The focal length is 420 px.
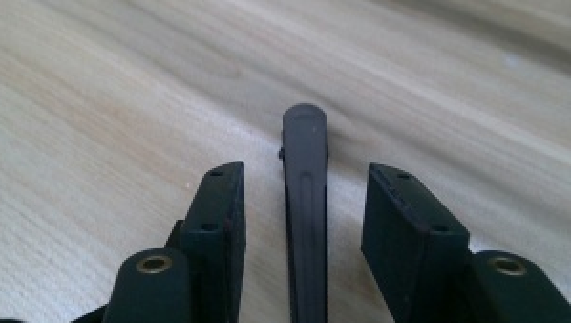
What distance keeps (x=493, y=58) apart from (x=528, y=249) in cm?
6.2

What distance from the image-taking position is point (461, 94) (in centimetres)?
13.3

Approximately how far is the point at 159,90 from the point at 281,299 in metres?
0.08

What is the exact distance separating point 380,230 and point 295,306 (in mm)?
34

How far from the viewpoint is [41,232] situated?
4.72 inches

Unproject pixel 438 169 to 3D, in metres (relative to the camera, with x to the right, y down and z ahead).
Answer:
(0.045, 0.002, 0.123)

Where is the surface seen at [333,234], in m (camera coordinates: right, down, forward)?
(0.013, 0.020, 0.116)

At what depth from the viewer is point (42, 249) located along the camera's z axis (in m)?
0.12

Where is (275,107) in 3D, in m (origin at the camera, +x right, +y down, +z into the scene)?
(-0.003, -0.017, 0.134)

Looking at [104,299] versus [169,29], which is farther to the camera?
[169,29]

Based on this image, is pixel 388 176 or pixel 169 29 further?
pixel 169 29

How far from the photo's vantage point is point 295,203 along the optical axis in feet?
0.36

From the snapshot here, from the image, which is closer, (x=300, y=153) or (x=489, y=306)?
(x=489, y=306)

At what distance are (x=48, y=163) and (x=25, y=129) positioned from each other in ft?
0.06

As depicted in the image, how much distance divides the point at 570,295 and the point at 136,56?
0.15m

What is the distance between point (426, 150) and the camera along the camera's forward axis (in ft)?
0.41

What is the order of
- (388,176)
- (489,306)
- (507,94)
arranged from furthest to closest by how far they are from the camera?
1. (507,94)
2. (388,176)
3. (489,306)

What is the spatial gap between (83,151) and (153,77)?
0.111ft

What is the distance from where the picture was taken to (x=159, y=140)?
0.429ft

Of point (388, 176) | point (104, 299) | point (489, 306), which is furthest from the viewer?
point (104, 299)

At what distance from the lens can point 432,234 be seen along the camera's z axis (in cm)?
7.0

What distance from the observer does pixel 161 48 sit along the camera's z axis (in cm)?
14.6

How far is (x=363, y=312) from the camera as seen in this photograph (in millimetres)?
107
